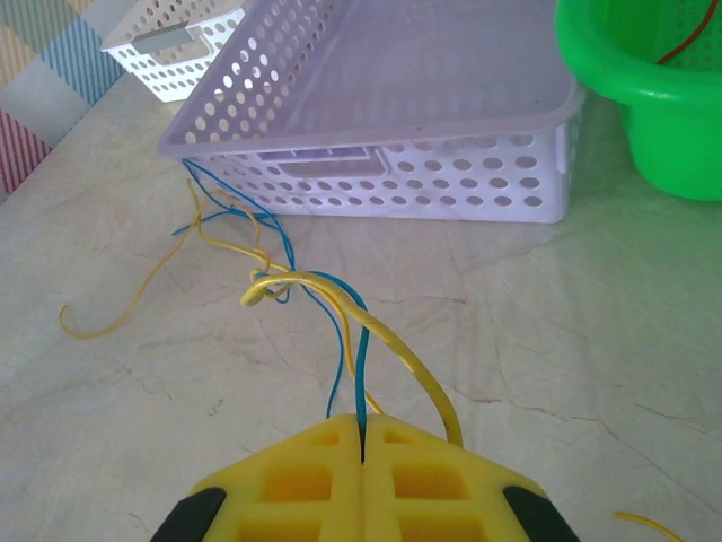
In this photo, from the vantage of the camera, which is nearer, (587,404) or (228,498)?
(228,498)

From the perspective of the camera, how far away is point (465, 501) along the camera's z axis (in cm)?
6.0

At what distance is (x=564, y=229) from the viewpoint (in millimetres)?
233

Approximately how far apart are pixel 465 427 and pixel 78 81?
0.734 metres

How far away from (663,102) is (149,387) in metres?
0.313

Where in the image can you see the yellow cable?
(408, 359)

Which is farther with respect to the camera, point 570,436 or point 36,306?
point 36,306

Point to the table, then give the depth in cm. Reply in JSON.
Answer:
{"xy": [542, 339], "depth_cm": 20.9}

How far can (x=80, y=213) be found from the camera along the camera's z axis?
468 mm

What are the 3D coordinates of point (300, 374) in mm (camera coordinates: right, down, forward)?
(-31, 58, 254)

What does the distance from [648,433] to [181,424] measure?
0.244 m

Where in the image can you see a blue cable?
[362,378]

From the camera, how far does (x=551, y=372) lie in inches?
7.89

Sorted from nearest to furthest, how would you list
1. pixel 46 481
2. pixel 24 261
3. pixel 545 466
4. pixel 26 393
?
1. pixel 545 466
2. pixel 46 481
3. pixel 26 393
4. pixel 24 261

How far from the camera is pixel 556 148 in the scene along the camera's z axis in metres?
0.184

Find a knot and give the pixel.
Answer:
[271, 288]

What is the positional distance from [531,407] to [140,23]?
55.6 cm

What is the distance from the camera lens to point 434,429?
207 millimetres

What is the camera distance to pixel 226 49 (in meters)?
0.330

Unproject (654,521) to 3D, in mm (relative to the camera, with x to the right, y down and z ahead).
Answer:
(109, 90, 160)

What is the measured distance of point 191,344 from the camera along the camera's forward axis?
11.86 inches

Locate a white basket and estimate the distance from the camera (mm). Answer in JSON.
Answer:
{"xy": [169, 51], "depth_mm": 428}

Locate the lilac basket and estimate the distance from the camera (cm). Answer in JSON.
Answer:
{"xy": [372, 175], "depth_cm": 24.0}
